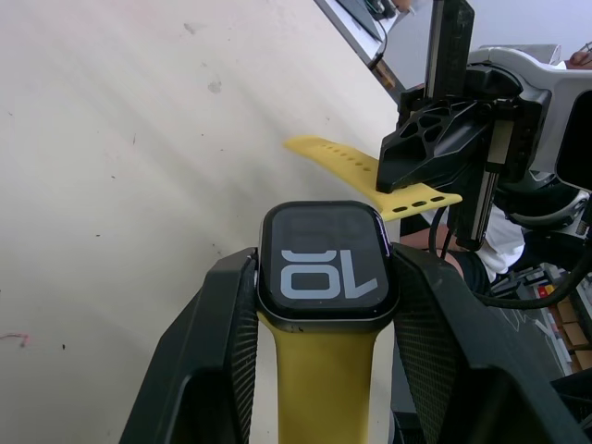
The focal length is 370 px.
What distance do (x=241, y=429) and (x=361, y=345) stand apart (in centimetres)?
3.3

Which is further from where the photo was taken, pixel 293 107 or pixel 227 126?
pixel 293 107

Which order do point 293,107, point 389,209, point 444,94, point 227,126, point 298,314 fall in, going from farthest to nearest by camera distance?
point 293,107, point 227,126, point 444,94, point 389,209, point 298,314

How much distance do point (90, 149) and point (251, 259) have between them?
106 millimetres

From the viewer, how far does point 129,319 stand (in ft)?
0.44

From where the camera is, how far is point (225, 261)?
91 mm

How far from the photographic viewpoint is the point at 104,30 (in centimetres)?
19.6

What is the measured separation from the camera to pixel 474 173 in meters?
0.16

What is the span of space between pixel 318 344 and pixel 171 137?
148 millimetres

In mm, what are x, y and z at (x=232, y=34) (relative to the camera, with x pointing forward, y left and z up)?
(299, 48, 155)

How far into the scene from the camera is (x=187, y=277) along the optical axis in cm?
15.8

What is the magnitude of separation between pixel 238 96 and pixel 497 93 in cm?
16.8

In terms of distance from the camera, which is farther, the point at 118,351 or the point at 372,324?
the point at 118,351

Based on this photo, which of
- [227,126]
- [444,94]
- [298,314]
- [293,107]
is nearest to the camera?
[298,314]

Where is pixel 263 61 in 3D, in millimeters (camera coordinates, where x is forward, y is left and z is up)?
(316, 24, 140)

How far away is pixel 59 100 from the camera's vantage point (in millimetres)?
156

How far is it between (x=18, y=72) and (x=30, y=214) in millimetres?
67

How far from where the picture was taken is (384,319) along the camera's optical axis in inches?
3.27

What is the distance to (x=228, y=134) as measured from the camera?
0.749 ft

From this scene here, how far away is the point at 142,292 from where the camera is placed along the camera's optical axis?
0.14 m

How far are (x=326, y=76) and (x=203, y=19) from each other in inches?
6.82

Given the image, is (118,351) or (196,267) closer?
(118,351)

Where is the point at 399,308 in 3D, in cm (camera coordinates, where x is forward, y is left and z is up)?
(8.7, -2.6, -2.1)
